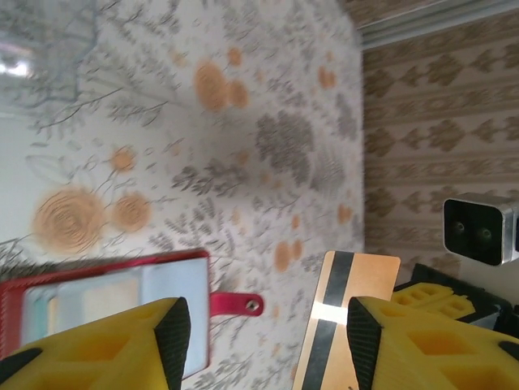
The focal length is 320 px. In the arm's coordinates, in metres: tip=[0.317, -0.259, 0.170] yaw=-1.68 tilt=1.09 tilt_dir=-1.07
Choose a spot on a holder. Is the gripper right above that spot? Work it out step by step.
Holder: pixel (105, 296)
Going straight down, the gripper lands at: (38, 270)
Error right in the picture ≈ 0.034 m
Error up in the picture ≈ -0.020 m
Picture right, in the arm's axes = (cos(yaw), sin(yaw)) = (cos(-1.68), sin(-1.68)) = (-0.109, -0.994)
Picture up, in the arm's axes = (-sin(yaw), cos(yaw)) = (0.994, -0.109)
Move = error right × picture right + error up × picture up = 0.034 × (-0.109, -0.994) + (-0.020) × (0.994, -0.109) = (-0.024, -0.032) m
Goal = tip + move = (0.317, -0.259) + (-0.024, -0.032) = (0.293, -0.291) m
Length of the move = √((-0.024)² + (-0.032)²) = 0.040 m
Lined up (within 0.02 m)? 0.040 ≥ 0.02, so no
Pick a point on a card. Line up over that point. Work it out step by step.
Card: pixel (328, 341)
Going straight down, the gripper lands at: (38, 270)
Error right in the picture ≈ 0.081 m
Error up in the picture ≈ -0.037 m
Picture right, in the arm's axes = (cos(yaw), sin(yaw)) = (cos(-1.68), sin(-1.68)) = (-0.109, -0.994)
Picture up, in the arm's axes = (-sin(yaw), cos(yaw)) = (0.994, -0.109)
Move = error right × picture right + error up × picture up = 0.081 × (-0.109, -0.994) + (-0.037) × (0.994, -0.109) = (-0.046, -0.076) m
Goal = tip + move = (0.317, -0.259) + (-0.046, -0.076) = (0.271, -0.335) m
Length of the move = √((-0.046)² + (-0.076)²) = 0.089 m
Lined up before moving (within 0.02 m)? 0.089 ≥ 0.02, so no
